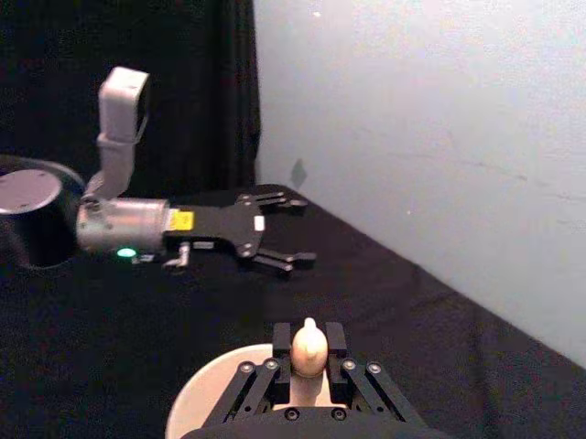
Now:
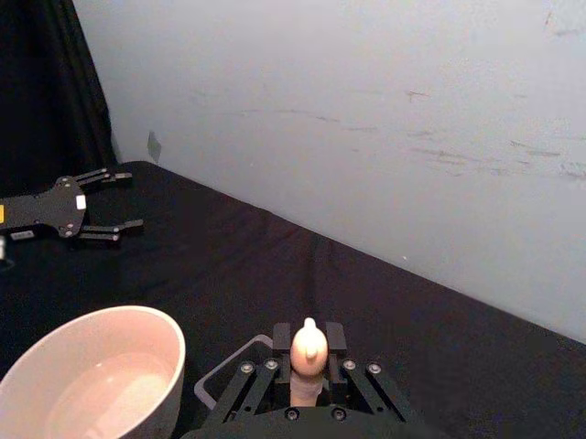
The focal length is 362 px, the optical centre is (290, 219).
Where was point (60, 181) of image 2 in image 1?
[241, 198]
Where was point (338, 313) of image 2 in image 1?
[519, 417]
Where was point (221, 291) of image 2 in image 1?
[371, 348]
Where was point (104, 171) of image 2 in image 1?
[280, 195]
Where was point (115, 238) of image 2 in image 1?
[288, 268]
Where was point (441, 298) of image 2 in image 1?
out of view
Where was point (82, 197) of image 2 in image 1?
[261, 218]
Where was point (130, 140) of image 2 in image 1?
[274, 163]
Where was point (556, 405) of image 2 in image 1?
out of view
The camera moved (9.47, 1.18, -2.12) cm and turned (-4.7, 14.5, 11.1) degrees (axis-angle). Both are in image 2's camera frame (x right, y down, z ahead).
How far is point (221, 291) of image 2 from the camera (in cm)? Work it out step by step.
Match in image 1: (371, 348)
Lens distortion: small
Without the rotation = (371, 348) rotated by (4.7, -14.5, -11.1) degrees = (297, 304)
Disparity in x = 297 − 221 = 76 px
Pixels from centre = 297 − 290 = 7 px
Depth = (focal length × move right − pixels from centre × move ahead) ÷ disparity = (362 × 9.47 − 7 × (-2.12)) ÷ 76 = (3428.14 − (-14.84)) ÷ 76 = 3442.98 ÷ 76 = 45.3 cm
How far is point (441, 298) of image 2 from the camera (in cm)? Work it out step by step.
Match in image 1: out of view, so can't triangulate
Estimated depth ≈ 41.5 cm
